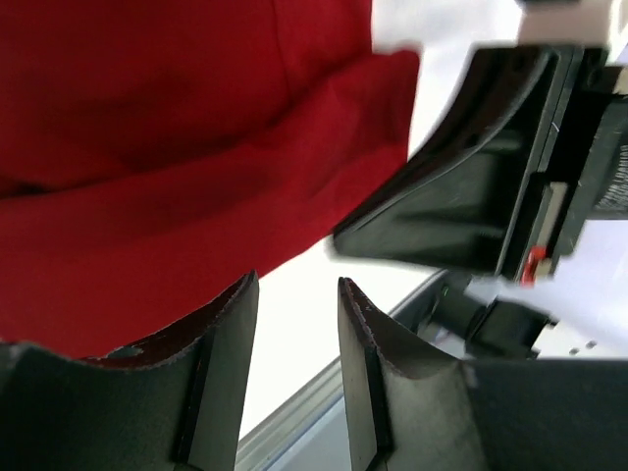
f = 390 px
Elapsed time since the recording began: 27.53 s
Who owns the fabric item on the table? I can't tell who owns it from a photo.
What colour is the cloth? Dark red
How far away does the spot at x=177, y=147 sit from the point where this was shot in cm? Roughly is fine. 20
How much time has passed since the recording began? 27.53 seconds have passed since the recording began.
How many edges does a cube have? Twelve edges
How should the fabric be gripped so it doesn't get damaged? Pinch it gently at a loose fold and lift slowly so it doesn't stretch or snag.
